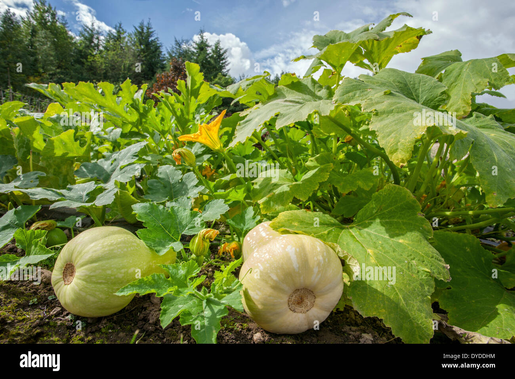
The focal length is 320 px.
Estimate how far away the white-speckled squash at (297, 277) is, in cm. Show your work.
Edge pixels: (269, 221), (270, 332)
Physical size ≈ 12.9 cm
Apparent size = √((270 - 269)² + (332 - 221)²) = 111 px
Distance from the camera = focal length × physical size / apparent size = 320 × 12.9 / 111 = 37.2 cm
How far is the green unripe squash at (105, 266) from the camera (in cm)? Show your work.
Edge pixels: (55, 262), (174, 262)
Physical size ≈ 15.3 cm
Apparent size = 174 - 55 = 119 px
Distance from the camera = focal length × physical size / apparent size = 320 × 15.3 / 119 = 41.1 cm
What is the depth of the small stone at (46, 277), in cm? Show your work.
Edge pixels: (46, 269), (46, 284)
Physical size ≈ 2.3 cm
Apparent size = 284 - 269 = 15 px
Distance from the camera = focal length × physical size / apparent size = 320 × 2.3 / 15 = 49.1 cm
